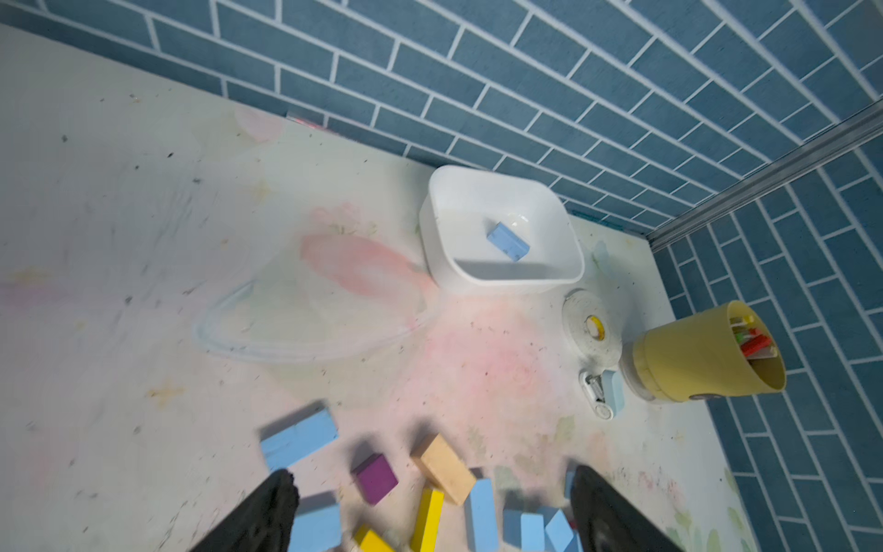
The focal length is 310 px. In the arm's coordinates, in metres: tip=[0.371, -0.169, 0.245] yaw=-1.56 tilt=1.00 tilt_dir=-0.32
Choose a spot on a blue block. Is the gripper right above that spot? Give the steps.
Blue block: pixel (311, 434)
Going straight down, the gripper lands at: (319, 461)
Gap right in the picture ≈ -0.012 m
Gap up in the picture ≈ 0.021 m
Picture right, in the arm's axes = (cos(yaw), sin(yaw)) = (cos(-1.56), sin(-1.56)) = (0.011, -1.000)
Picture up, in the arm's axes = (-sin(yaw), cos(yaw)) = (1.000, 0.011)
Move = gap right × picture right + gap up × picture up = -0.012 × (0.011, -1.000) + 0.021 × (1.000, 0.011) = (0.021, 0.012) m
New position = tip + move = (0.371, -0.169) + (0.021, 0.012) = (0.392, -0.157) m
Distance to move = √(0.021² + 0.012²) = 0.024 m
Lined up (within 0.02 m)? 0.024 ≥ 0.02, so no
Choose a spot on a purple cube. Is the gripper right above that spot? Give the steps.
Purple cube: pixel (375, 478)
Going straight down, the gripper lands at: (319, 461)
Gap right in the picture ≈ 0.046 m
Gap up in the picture ≈ -0.012 m
Picture right, in the arm's axes = (cos(yaw), sin(yaw)) = (cos(-1.56), sin(-1.56)) = (0.011, -1.000)
Picture up, in the arm's axes = (-sin(yaw), cos(yaw)) = (1.000, 0.011)
Move = gap right × picture right + gap up × picture up = 0.046 × (0.011, -1.000) + (-0.012) × (1.000, 0.011) = (-0.011, -0.046) m
New position = tip + move = (0.371, -0.169) + (-0.011, -0.046) = (0.360, -0.215) m
Distance to move = √((-0.011)² + (-0.046)²) = 0.047 m
Lined up (within 0.02 m)? 0.047 ≥ 0.02, so no
